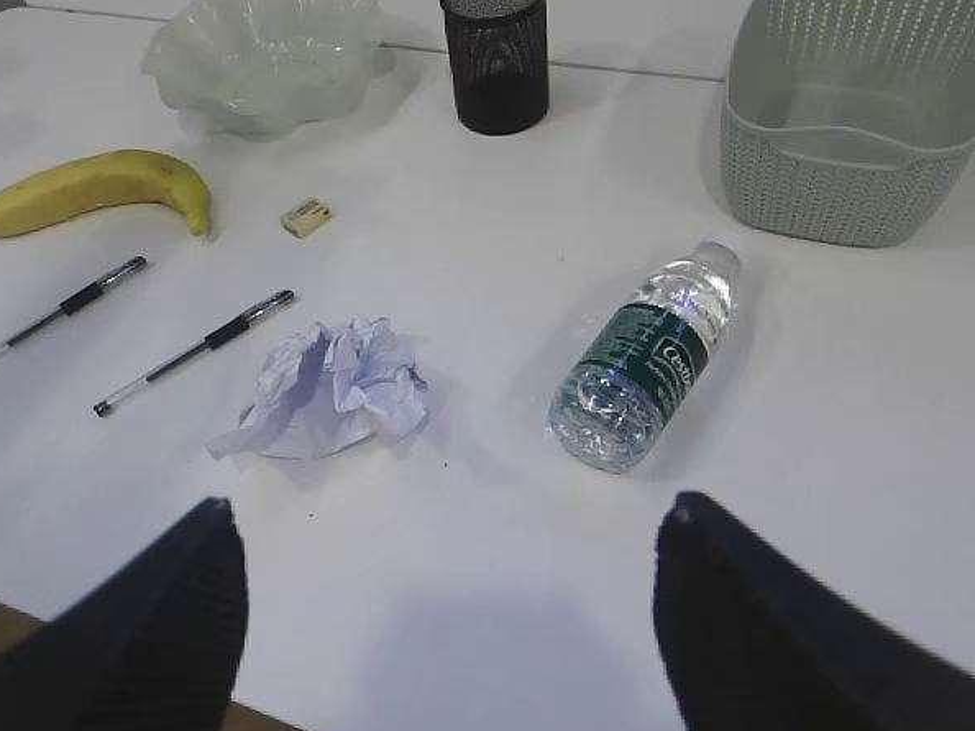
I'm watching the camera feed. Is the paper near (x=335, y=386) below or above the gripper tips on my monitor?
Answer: above
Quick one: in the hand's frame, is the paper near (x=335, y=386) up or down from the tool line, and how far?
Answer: 12.5cm down
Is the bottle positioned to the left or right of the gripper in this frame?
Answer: right
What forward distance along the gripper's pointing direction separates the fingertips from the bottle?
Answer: about 27.4cm
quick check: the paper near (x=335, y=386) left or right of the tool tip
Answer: left
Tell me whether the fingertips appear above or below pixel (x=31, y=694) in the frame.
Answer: above
